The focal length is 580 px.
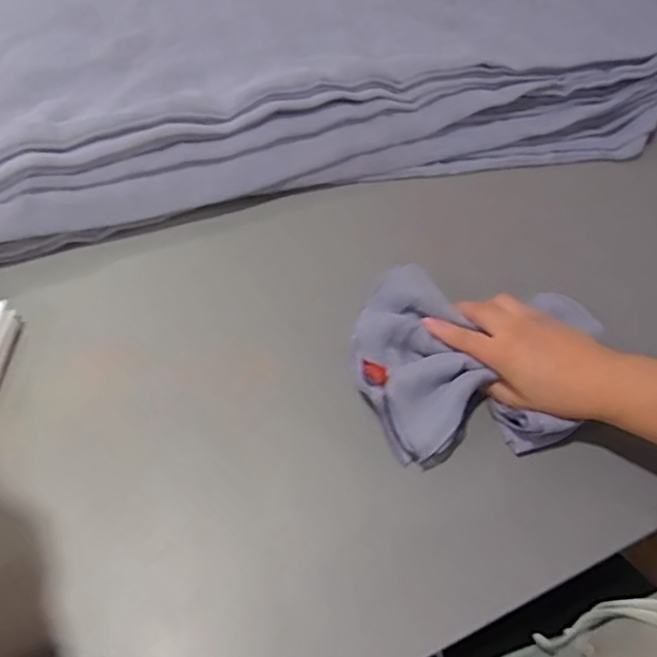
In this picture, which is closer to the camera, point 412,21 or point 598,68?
point 598,68

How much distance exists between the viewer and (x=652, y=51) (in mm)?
685

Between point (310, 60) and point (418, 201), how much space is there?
197 millimetres

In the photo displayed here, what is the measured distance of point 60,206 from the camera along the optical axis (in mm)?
535

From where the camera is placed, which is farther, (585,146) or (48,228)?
(585,146)

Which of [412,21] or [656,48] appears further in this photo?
[412,21]

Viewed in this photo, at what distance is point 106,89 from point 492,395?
0.49m

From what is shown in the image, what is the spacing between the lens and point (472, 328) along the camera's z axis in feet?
1.61

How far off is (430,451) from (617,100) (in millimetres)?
512

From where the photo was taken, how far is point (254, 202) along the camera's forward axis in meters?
0.58

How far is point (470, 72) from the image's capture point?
0.65m

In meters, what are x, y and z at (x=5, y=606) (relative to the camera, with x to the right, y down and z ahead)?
(-0.211, 0.181, 0.381)

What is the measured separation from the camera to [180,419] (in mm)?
471

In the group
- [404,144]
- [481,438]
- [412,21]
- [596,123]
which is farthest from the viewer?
[412,21]

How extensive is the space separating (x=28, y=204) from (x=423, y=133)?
1.342 feet

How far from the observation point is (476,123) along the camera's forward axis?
2.154 ft

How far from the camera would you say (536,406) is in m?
0.45

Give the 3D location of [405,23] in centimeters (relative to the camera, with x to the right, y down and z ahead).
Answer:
(10.2, -41.1, 76.7)

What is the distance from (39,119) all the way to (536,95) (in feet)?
1.76

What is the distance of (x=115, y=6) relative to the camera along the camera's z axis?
0.69 meters

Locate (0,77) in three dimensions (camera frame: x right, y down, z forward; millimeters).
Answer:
(-348, -266, 594)

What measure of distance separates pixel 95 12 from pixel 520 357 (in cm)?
63.7

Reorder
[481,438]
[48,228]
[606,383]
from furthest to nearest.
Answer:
[48,228] > [481,438] > [606,383]
